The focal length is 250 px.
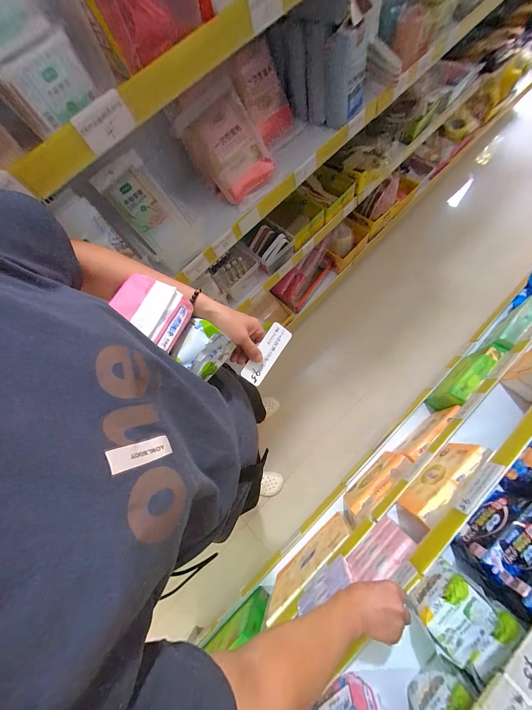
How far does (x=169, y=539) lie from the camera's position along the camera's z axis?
188 mm

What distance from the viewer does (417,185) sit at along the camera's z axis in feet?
4.78

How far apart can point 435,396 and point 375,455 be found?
0.36m

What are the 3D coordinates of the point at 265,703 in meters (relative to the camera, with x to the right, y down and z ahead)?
(0.000, 0.315, 0.227)

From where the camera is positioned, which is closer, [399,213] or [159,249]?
[159,249]

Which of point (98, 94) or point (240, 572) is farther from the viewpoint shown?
point (240, 572)

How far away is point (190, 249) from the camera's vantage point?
0.64 metres

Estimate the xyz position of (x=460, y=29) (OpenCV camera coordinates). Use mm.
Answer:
(687, -1150, 886)

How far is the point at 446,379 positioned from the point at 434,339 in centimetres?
100.3

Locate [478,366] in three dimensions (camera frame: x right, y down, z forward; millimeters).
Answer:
(808, 44, 950)

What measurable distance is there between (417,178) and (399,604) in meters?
1.90

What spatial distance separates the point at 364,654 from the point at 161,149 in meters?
1.26

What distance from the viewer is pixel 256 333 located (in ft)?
1.37

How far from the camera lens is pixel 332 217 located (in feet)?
3.40

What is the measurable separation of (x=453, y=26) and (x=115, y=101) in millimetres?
1266

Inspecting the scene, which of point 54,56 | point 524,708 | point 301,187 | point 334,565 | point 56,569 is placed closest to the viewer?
point 56,569

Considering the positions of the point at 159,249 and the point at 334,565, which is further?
the point at 334,565

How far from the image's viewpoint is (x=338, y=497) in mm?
1047

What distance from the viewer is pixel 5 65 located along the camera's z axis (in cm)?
29.3

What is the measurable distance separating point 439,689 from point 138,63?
103.2cm

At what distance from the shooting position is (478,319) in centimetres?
175.6

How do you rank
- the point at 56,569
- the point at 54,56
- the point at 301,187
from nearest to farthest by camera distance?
the point at 56,569
the point at 54,56
the point at 301,187

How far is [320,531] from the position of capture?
39.66 inches
